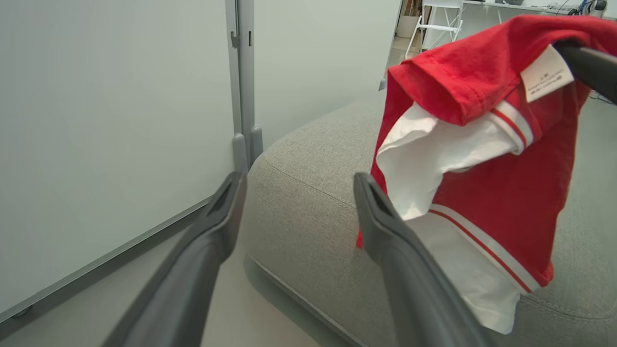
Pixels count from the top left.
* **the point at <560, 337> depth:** 273 mm.
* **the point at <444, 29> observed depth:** 3050 mm.
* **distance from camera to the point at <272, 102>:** 812 mm.
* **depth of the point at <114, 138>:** 480 mm.
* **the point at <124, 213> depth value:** 552 mm.
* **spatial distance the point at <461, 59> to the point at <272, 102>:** 672 mm.
